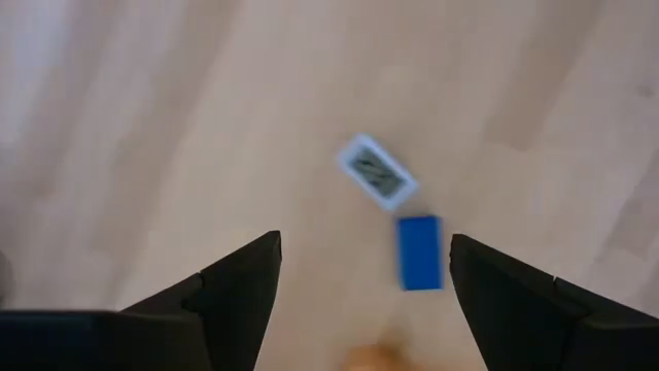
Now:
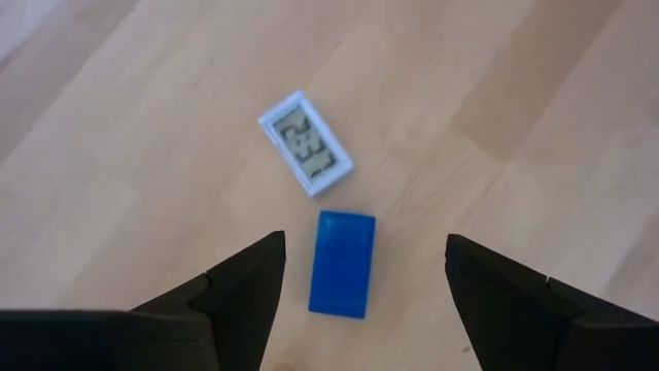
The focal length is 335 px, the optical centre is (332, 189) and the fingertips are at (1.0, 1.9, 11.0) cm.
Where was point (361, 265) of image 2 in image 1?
[435, 254]
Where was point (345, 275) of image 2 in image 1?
[425, 263]
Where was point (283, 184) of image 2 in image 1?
[364, 203]
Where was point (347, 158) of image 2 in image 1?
[412, 178]
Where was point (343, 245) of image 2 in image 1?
[417, 240]
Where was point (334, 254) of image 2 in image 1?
[412, 247]
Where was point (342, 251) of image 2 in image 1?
[418, 244]
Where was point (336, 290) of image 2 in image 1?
[419, 272]
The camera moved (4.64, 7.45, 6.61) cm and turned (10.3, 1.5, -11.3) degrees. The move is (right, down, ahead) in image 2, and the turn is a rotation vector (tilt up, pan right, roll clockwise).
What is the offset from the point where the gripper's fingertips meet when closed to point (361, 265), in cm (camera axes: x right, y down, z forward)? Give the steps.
Same point in image 1: (435, 254)
Lens distortion: small
With the camera's turn undone = (435, 254) rotated by (-10.3, -1.5, 11.3) degrees = (410, 338)
Parallax in y = 338 - 265 = 73 px
Pixels from centre = 338 - 189 = 149 px
Depth = (focal length * move down - pixels from centre * move ahead) / parallax = (335 * 7.45 - 149 * 6.61) / 73 = (2495.75 - 984.89) / 73 = 1510.86 / 73 = 20.7 cm
Right of the camera = (x - centre x) * depth / focal length = (361 - 332) * 20.7 / 335 = 1.8 cm
Down from the camera = (y - centre y) * depth / focal length = (265 - 189) * 20.7 / 335 = 4.7 cm
From the fingertips = (right, down, depth) - fingertips = (1.8, 4.7, 20.7) - (1.0, 1.9, 11.0) = (0.8, 2.8, 9.7) cm
Between the fingers? no
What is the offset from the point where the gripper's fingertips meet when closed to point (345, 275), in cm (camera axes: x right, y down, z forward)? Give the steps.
Same point in image 1: (425, 263)
Lens distortion: small
With the camera's turn undone = (425, 263) rotated by (-10.3, -1.5, 11.3) degrees = (398, 346)
Parallax in y = 346 - 275 = 71 px
Pixels from centre = 346 - 189 = 157 px
Depth = (focal length * move down - pixels from centre * move ahead) / parallax = (335 * 7.45 - 157 * 6.61) / 71 = (2495.75 - 1037.77) / 71 = 1457.98 / 71 = 20.5 cm
Right of the camera = (x - centre x) * depth / focal length = (345 - 332) * 20.5 / 335 = 0.8 cm
Down from the camera = (y - centre y) * depth / focal length = (275 - 189) * 20.5 / 335 = 5.3 cm
From the fingertips = (right, down, depth) - fingertips = (0.8, 5.3, 20.5) - (1.0, 1.9, 11.0) = (-0.2, 3.4, 9.5) cm
Between the fingers? no
